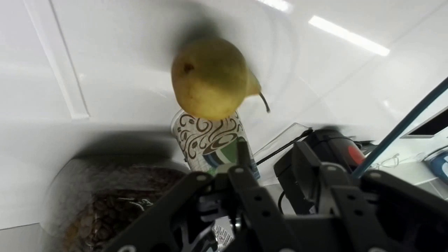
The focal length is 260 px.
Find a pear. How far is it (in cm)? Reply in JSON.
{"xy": [214, 79], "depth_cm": 18.6}
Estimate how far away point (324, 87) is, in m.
0.361
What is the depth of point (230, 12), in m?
0.208
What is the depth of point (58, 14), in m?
0.163
